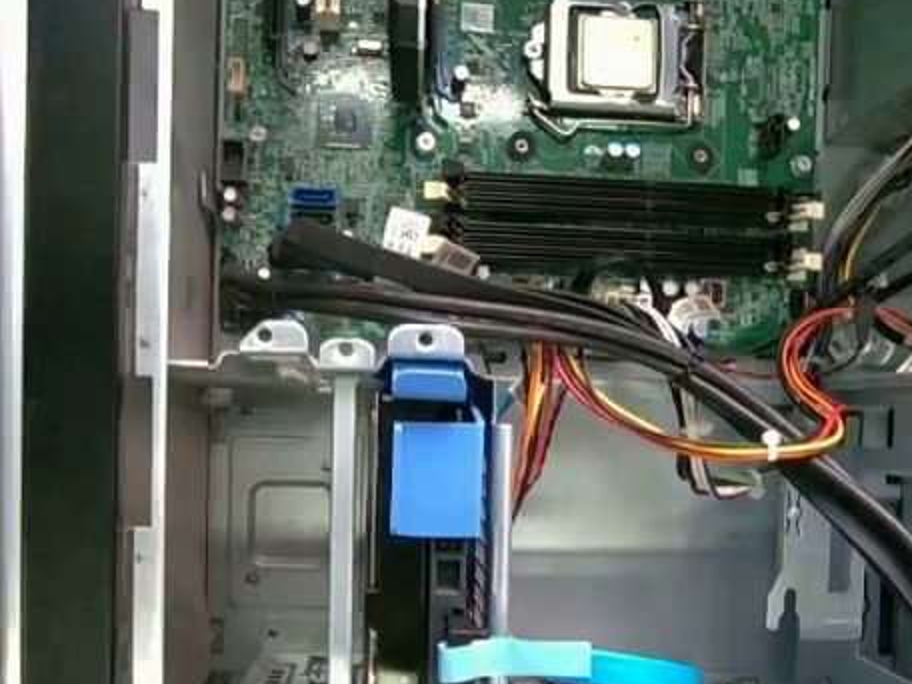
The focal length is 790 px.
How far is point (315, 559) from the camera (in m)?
0.333
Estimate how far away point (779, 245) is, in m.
0.319
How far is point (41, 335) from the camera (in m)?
0.157
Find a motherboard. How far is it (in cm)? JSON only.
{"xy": [549, 117], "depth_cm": 32.1}
